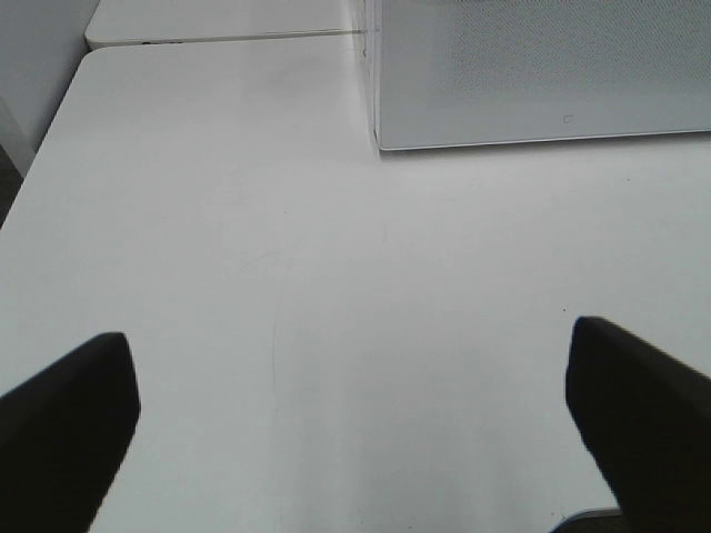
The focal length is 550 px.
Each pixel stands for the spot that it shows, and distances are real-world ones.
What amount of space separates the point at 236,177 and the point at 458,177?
219 millimetres

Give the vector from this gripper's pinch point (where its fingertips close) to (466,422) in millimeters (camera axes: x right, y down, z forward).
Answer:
(76, 90, 252)

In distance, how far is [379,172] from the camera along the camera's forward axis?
54.2 cm

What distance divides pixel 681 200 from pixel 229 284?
0.41 m

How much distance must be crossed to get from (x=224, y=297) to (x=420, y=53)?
26.0 centimetres

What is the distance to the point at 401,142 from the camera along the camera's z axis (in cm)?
53.3

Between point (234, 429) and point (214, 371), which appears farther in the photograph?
point (214, 371)

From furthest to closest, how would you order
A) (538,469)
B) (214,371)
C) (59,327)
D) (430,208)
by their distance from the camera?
(430,208)
(59,327)
(214,371)
(538,469)

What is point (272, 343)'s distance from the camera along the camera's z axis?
16.49 inches

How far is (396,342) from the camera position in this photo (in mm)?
415

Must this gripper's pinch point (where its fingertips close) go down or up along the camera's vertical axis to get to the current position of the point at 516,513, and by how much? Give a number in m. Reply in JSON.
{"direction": "down", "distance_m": 0.132}

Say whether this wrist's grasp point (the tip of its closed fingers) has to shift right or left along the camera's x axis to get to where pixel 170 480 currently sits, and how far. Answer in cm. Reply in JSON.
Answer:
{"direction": "left", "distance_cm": 11.8}

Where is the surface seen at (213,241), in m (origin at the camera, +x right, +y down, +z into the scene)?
(-0.125, -0.001, 0.491)

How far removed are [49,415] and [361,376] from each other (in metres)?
0.32

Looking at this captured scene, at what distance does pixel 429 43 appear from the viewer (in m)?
0.46

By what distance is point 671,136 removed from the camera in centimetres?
55.7

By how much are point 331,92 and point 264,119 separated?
8.6 cm

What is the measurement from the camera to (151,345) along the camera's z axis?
1.386ft

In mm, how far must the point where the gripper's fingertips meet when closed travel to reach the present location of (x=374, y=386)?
281

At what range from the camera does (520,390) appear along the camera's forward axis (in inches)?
15.21

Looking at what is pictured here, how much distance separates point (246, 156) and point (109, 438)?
1.577 feet

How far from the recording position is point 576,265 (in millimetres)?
455

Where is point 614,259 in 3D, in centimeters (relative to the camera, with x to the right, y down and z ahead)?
(21.7, 1.4, 45.8)

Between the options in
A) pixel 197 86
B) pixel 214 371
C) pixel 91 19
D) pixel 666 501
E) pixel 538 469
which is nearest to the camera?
pixel 666 501

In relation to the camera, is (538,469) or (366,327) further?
(366,327)

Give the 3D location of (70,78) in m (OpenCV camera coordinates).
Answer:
(-0.358, -0.208, 0.701)

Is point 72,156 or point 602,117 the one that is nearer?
point 602,117
